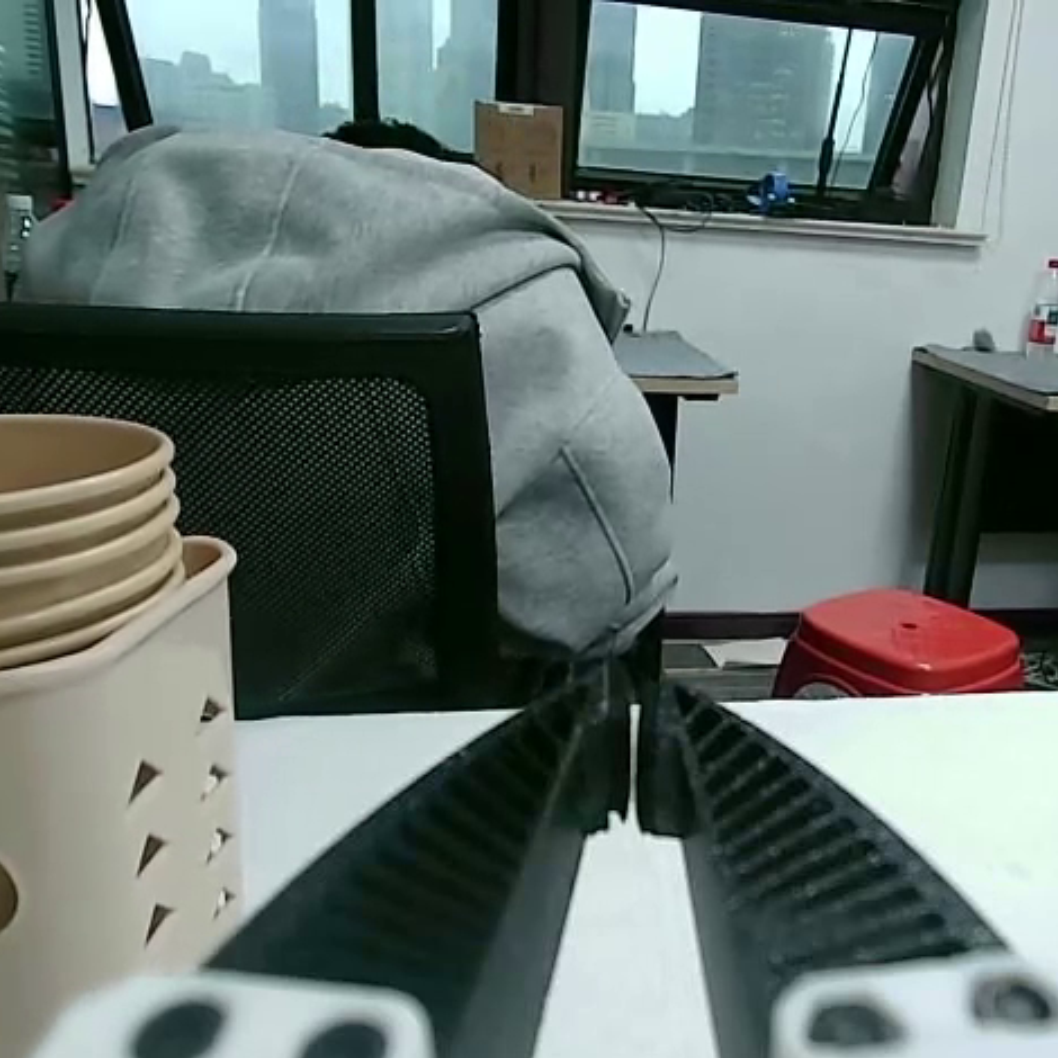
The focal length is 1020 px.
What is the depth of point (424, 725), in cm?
42.7
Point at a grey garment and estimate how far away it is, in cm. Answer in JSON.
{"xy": [354, 293], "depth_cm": 57.7}
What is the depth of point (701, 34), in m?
1.525
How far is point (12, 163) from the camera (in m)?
1.249
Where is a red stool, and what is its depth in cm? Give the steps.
Pixel: (906, 640)
Edge pixels: (787, 644), (1019, 639)
Size in the image = √((1019 − 787)² + (644 − 639)²) = 232 px
Physical size ≈ 23.9 cm
Distance = focal length × physical size / size in the image = 1020 × 23.9 / 232 = 105.1 cm
